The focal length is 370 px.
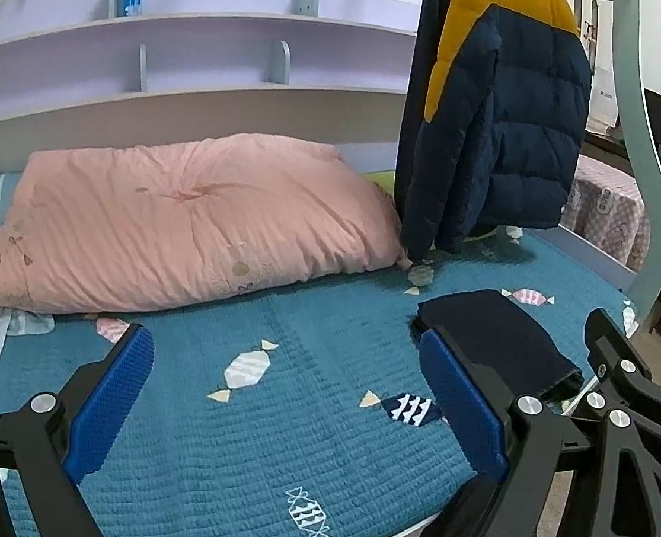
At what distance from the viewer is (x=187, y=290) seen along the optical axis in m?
0.648

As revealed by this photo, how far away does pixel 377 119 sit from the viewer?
1307 mm

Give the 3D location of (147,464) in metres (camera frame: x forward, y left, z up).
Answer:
(0.413, 0.245, -0.285)

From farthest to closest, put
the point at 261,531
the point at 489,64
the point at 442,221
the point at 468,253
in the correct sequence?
the point at 468,253
the point at 442,221
the point at 489,64
the point at 261,531

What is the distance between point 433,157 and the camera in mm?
620

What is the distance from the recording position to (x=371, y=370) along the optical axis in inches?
24.92

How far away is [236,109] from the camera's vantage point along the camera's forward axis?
1.055 meters

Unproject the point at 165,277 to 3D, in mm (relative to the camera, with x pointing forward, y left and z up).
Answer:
(621, 301, -21)

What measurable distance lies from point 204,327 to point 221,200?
0.839ft

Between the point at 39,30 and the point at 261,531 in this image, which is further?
the point at 39,30

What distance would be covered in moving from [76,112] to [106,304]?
67.4 centimetres

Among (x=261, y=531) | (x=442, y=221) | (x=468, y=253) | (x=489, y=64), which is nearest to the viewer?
(x=261, y=531)

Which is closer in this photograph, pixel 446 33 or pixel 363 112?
pixel 446 33

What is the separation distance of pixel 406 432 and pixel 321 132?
1.052m

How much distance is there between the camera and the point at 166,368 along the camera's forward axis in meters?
0.578

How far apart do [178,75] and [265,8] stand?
1.129 feet

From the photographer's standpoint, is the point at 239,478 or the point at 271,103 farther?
the point at 271,103

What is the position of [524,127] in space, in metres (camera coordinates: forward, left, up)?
(0.678, -0.436, 0.294)

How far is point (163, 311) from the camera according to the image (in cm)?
70.1

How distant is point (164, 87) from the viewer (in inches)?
35.91

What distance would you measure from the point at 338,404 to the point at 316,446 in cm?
8.9

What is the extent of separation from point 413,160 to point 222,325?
0.501 m

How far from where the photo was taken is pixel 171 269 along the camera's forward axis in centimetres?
62.4
